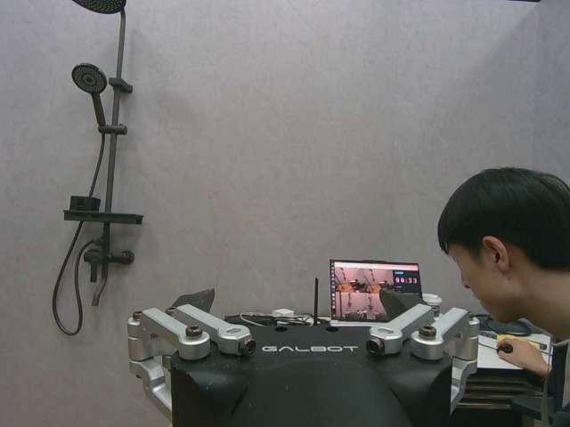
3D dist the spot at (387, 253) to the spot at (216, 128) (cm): 90.9
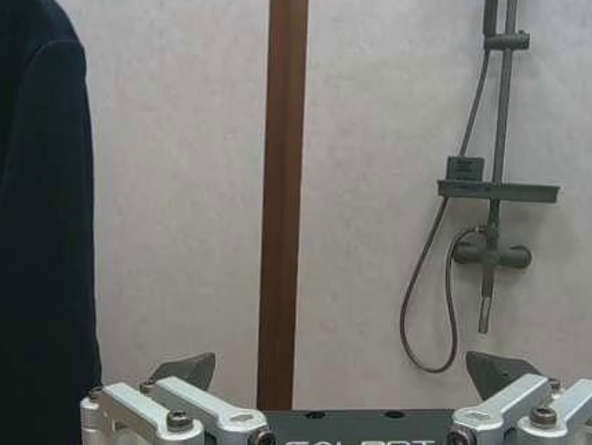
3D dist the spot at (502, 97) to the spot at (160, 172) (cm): 103.1
